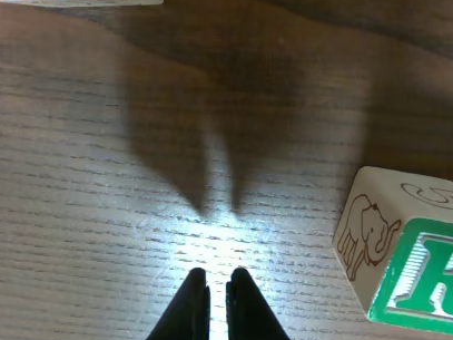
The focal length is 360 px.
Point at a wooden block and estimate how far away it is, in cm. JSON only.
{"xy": [431, 261], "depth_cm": 8.1}
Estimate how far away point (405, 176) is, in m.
0.101
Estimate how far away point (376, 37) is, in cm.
9.2
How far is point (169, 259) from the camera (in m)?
0.117
